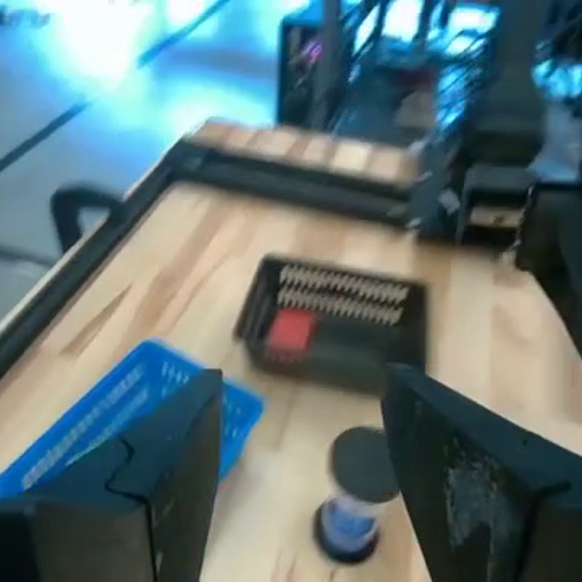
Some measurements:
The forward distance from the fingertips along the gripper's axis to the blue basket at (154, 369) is 277 mm.
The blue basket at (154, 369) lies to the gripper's left.
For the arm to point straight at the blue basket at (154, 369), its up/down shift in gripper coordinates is 142 mm down.
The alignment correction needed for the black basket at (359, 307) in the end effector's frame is 83 mm to the right and 125 mm down.
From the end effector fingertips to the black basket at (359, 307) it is 399 mm.
